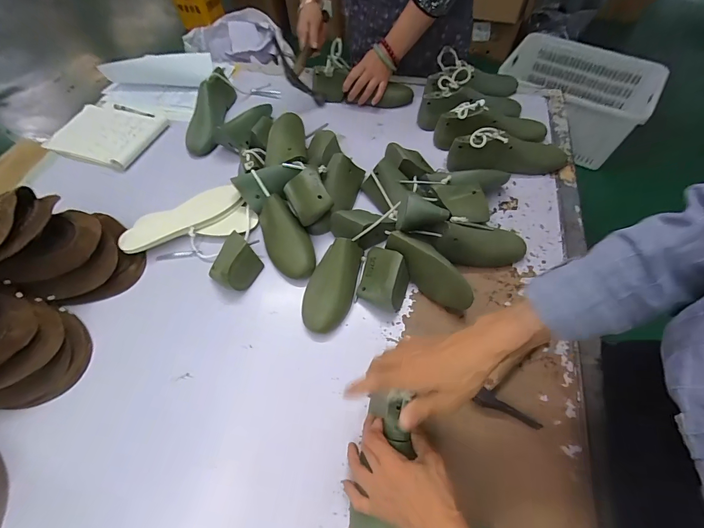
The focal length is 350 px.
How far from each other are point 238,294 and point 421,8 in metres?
0.698

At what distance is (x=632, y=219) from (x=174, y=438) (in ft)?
8.175

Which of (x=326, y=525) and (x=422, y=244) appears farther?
(x=422, y=244)

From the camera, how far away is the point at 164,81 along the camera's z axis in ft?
3.311

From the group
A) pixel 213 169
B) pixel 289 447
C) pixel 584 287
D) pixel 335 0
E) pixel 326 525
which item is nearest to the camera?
pixel 584 287

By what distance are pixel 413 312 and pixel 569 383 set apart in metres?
0.245

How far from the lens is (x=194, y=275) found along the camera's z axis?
2.114 feet

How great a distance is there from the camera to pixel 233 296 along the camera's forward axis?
61.8cm

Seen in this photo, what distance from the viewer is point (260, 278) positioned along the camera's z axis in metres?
0.633

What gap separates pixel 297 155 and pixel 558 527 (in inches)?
27.48

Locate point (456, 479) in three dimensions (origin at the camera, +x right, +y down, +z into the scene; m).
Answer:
(0.134, 0.277, 0.450)

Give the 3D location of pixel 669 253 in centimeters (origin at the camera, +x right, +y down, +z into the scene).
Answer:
(26.1, -0.9, 28.9)

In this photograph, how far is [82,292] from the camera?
608 millimetres

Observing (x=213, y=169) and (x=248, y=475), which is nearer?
(x=248, y=475)

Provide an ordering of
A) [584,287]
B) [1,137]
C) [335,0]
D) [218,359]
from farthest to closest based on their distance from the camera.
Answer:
[1,137], [335,0], [218,359], [584,287]

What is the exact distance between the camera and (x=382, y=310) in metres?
0.580

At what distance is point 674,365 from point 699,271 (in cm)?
8.4

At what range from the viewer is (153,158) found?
0.813 metres

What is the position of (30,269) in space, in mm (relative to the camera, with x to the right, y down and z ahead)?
(-515, 9, 563)

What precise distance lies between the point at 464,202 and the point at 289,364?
40.4 cm

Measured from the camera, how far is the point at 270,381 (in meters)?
0.526

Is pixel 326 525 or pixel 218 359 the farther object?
pixel 218 359

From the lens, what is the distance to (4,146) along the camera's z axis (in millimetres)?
1257
